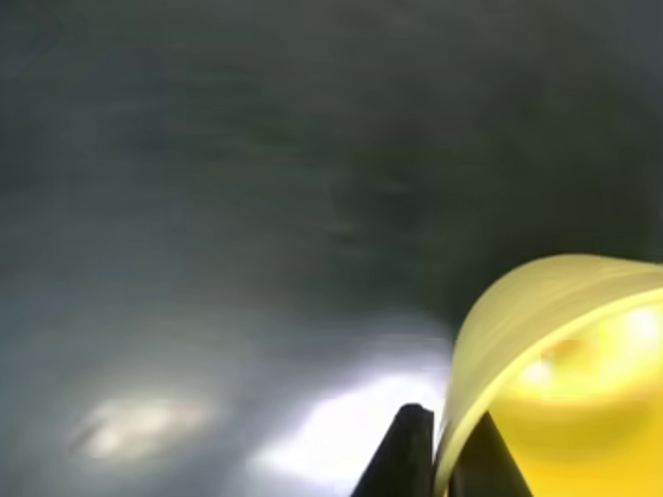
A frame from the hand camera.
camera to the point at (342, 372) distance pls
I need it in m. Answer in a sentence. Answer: The image puts the point at (342, 372) at a depth of 0.193 metres.
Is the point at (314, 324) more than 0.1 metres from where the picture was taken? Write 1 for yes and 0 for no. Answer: 1
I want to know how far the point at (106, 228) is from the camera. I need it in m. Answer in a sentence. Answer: The scene depth at the point at (106, 228) is 0.194 metres.
